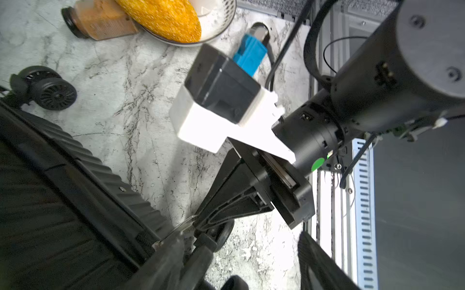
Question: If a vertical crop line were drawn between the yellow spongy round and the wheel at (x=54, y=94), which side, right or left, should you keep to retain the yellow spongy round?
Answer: right

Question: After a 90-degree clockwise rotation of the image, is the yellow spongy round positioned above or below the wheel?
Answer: below

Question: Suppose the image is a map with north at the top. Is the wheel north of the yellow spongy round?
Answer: no

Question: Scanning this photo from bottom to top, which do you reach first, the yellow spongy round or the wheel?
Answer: the wheel

